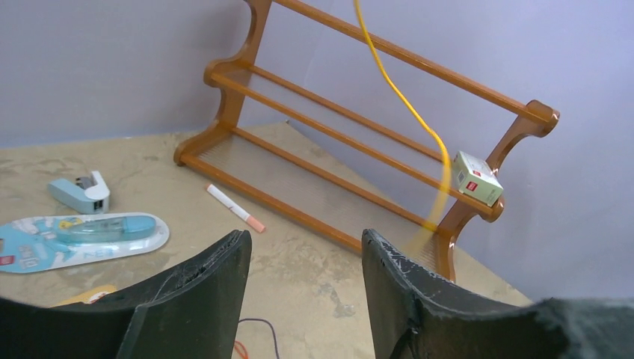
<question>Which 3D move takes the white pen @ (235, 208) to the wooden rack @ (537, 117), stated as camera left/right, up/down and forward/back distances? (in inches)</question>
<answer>right by 17 in, up by 5 in, back by 2 in</answer>
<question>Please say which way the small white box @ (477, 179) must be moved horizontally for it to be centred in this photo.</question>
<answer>left</answer>
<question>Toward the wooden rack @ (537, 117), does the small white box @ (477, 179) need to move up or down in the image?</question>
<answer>up</answer>
